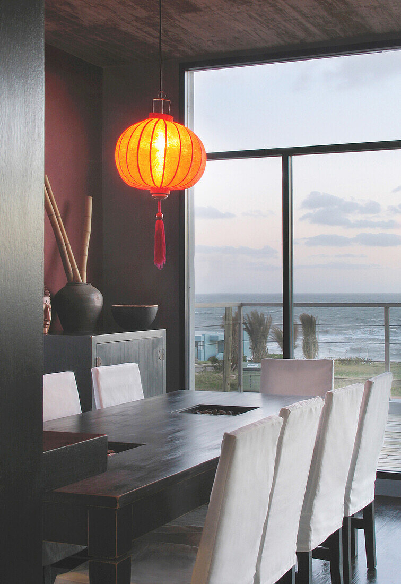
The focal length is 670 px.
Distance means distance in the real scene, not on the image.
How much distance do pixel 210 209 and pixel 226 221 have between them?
16cm

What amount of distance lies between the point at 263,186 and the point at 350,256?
0.83 metres

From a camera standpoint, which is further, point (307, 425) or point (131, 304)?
point (131, 304)

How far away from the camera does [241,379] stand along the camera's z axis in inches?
201

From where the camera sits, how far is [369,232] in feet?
15.7

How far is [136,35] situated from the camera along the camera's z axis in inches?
183

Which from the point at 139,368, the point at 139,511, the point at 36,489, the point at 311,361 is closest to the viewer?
the point at 36,489

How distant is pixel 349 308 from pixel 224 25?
211 cm

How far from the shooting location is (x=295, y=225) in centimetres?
494

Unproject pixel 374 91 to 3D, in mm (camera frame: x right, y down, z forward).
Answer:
(1217, -1398, 4711)

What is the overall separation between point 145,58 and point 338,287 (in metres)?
2.26

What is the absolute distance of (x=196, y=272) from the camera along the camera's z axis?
5207 millimetres

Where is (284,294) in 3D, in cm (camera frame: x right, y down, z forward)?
(61, 2, 493)

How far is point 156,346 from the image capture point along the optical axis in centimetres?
492

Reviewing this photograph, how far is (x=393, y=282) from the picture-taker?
471 centimetres

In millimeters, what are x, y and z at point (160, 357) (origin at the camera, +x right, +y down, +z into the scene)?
(-292, 479, 4977)

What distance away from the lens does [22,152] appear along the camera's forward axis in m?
1.17

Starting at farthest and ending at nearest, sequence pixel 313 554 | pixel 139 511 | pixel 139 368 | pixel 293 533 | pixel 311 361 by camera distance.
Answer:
pixel 139 368, pixel 311 361, pixel 313 554, pixel 293 533, pixel 139 511

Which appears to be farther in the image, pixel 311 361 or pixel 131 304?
pixel 131 304

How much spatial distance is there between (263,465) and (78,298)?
2.85 metres

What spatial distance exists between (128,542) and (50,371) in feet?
8.89

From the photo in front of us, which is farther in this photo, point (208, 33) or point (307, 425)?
point (208, 33)

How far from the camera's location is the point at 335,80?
4.80 m
